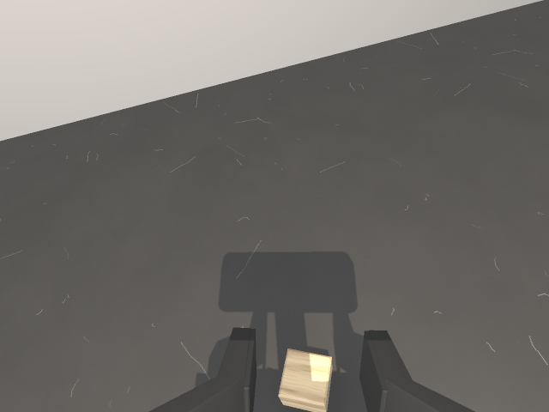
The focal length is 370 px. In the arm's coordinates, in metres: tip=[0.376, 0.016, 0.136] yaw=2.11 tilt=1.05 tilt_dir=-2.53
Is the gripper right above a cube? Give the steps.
Cube: pixel (306, 380)
Going straight down, the gripper lands at: (317, 399)
Error right in the picture ≈ -0.005 m
Error up in the picture ≈ 0.009 m
Picture right, in the arm's axes = (cos(yaw), sin(yaw)) = (cos(2.11), sin(2.11)) = (-0.513, 0.858)
Picture up, in the arm's axes = (-sin(yaw), cos(yaw)) = (-0.858, -0.513)
Move = error right * picture right + error up * picture up = -0.005 * (-0.513, 0.858) + 0.009 * (-0.858, -0.513) = (-0.005, -0.009) m
New position = tip + move = (0.376, 0.016) + (-0.005, -0.009) = (0.371, 0.007) m
Length of the move = sqrt((-0.005)^2 + (-0.009)^2) = 0.010 m
Lined up (within 0.02 m)? 0.010 < 0.02, so yes
